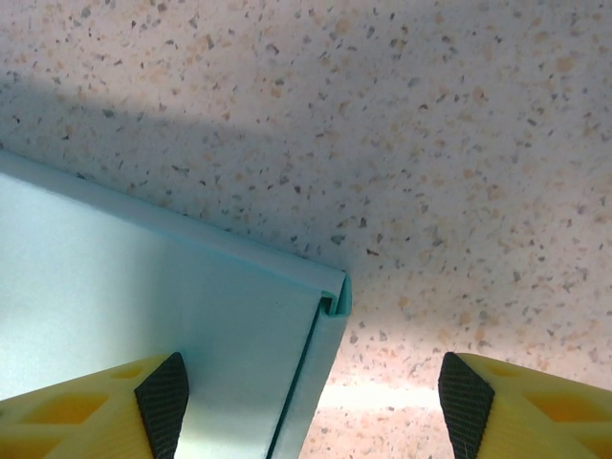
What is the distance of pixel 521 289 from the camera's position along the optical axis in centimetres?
11.6

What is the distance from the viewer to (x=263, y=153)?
125mm

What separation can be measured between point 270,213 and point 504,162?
75 millimetres

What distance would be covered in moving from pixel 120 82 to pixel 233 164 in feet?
0.166

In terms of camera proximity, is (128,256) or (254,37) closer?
(128,256)

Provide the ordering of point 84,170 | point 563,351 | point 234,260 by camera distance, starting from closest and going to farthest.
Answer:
1. point 234,260
2. point 563,351
3. point 84,170

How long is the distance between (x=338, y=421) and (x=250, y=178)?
0.091 meters

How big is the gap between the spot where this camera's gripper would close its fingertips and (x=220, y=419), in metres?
0.030

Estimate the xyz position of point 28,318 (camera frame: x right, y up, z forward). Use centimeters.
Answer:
(-7.9, -2.4, 10.5)

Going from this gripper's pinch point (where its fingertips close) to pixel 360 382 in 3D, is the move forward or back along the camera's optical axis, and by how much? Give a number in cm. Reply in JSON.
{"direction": "forward", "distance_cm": 3.6}

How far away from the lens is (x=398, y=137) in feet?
0.385

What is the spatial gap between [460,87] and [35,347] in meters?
0.146

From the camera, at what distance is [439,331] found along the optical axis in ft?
0.401

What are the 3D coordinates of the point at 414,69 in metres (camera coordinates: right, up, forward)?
(0.033, 0.050, 0.114)

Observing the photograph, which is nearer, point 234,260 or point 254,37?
point 234,260

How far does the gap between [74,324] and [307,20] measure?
4.48 inches

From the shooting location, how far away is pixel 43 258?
0.330 ft

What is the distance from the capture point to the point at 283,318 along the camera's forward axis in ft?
0.303

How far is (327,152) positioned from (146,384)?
0.273 feet

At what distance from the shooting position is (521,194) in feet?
0.371

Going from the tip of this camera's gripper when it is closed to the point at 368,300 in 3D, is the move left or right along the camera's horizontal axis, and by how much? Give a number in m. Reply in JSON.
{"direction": "right", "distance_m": 0.019}

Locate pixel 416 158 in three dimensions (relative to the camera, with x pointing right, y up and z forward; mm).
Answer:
(34, 24, 117)

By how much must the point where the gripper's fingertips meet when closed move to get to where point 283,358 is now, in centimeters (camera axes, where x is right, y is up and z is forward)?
(-0.7, 0.3, 0.1)

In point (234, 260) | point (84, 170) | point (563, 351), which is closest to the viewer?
point (234, 260)

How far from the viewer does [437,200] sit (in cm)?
11.8

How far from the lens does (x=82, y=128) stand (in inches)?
5.34

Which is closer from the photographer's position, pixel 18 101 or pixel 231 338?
pixel 231 338
